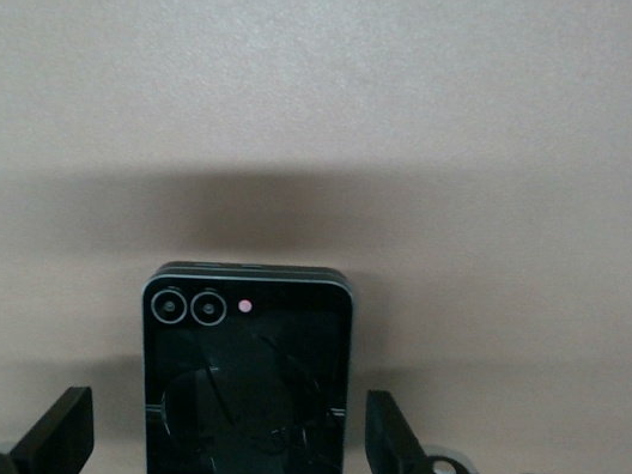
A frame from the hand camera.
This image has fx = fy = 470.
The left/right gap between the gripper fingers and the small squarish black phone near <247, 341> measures 6 mm to the right.
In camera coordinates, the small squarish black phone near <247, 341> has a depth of 153 mm.
